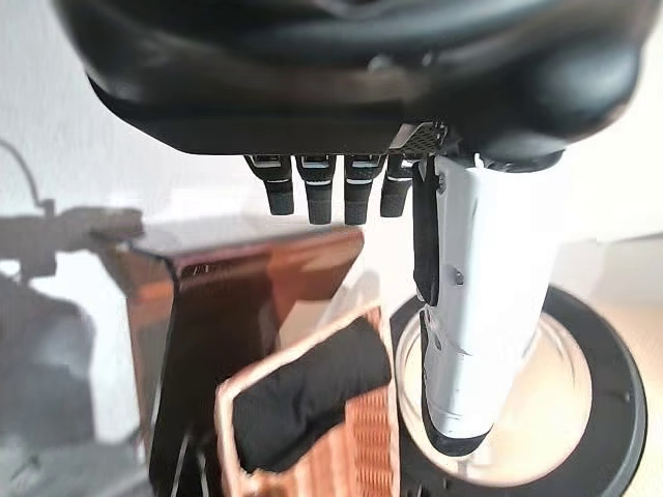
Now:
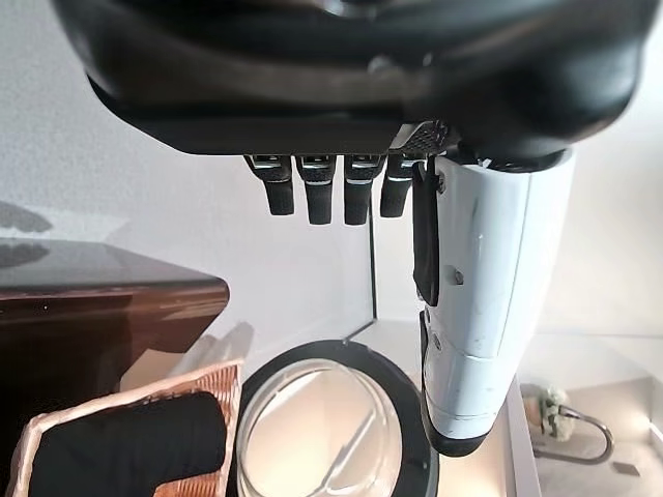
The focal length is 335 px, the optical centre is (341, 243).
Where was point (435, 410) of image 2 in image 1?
on the gripper
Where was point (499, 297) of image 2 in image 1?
moved
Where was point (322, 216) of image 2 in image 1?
on the gripper
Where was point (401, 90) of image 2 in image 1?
on the gripper
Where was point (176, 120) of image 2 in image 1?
on the gripper
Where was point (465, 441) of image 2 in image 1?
on the gripper
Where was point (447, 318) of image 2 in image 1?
on the gripper
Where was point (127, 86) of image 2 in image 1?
on the gripper
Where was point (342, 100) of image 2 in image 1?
on the gripper
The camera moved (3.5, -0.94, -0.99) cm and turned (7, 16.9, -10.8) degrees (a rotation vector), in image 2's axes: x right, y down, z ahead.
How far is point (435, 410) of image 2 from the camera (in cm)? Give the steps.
Match in image 1: it moves with the camera, so can't triangulate
Estimated depth ≈ 9.1 cm
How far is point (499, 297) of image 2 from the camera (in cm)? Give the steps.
Match in image 1: it moved, so can't triangulate
Estimated depth ≈ 6.7 cm
